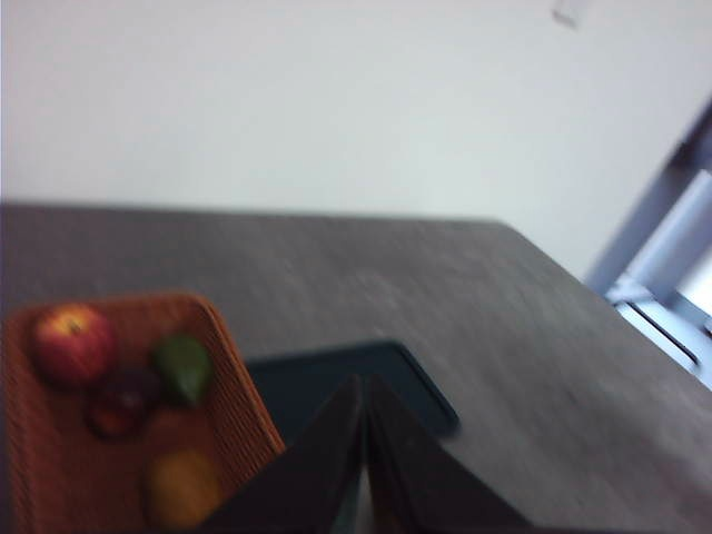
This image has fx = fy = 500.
### Which way should the camera pan to push the wicker basket at (72, 478) further from the centre of the view, left or right?
right

### To line up the gripper with the red apple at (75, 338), which way, left or right, should the red apple be moved in the camera's view?
right

### Seen from the wrist camera, should the robot steer its gripper right or left to approach the red apple?
left

